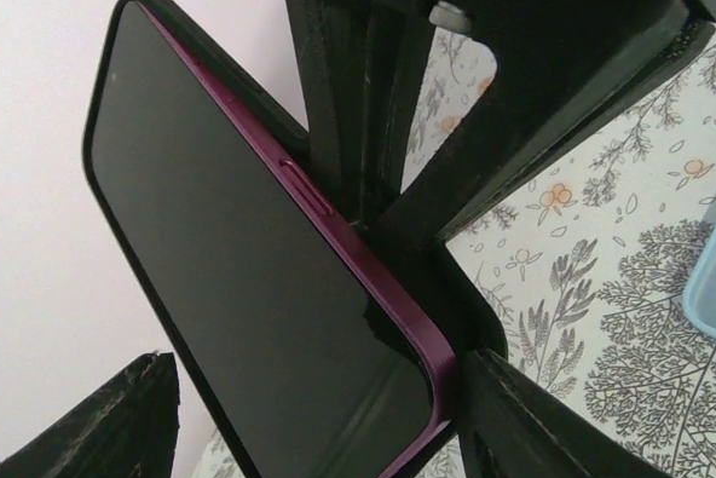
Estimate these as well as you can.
Along the horizontal axis, does the patterned table cover at (578, 255) sit right of the gripper? Return a boolean.
true
If the gripper moves 30 centimeters straight forward, do its fingertips undershoot the position level with the patterned table cover at (578, 255)? Return a boolean.
false
